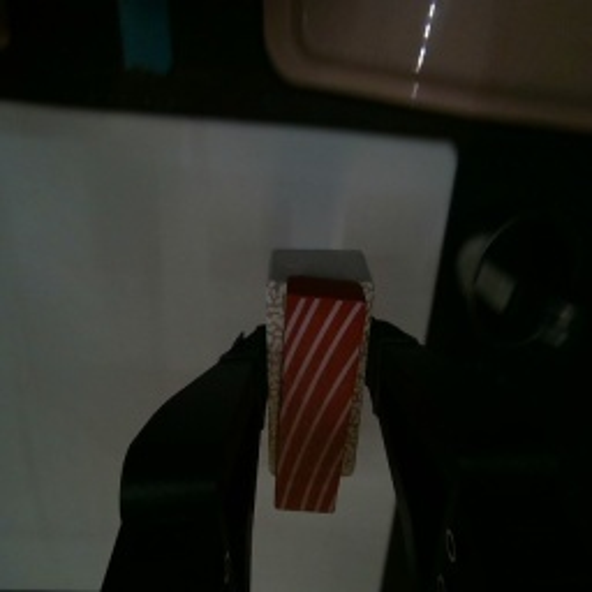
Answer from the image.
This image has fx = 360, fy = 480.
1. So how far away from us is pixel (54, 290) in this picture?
0.230 meters
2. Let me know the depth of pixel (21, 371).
0.246 meters
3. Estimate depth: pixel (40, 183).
0.208 meters
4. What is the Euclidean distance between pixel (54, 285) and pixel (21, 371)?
0.058 meters
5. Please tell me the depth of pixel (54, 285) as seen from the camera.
0.228 meters
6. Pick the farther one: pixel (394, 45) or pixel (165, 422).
Pixel (394, 45)
